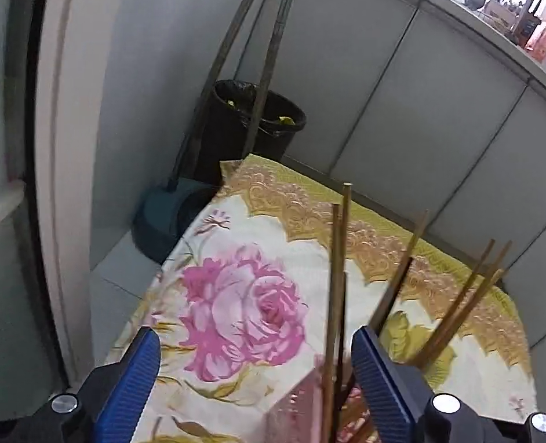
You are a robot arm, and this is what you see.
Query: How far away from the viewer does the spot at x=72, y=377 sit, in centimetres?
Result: About 40.8 centimetres.
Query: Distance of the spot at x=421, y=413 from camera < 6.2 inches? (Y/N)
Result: Y.
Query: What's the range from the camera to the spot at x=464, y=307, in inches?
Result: About 8.6 inches.
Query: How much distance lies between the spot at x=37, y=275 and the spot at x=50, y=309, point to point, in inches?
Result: About 2.1 inches.
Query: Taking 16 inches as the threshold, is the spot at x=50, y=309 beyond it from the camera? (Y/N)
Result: N.
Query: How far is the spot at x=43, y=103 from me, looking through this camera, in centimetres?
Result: About 17.5 centimetres.
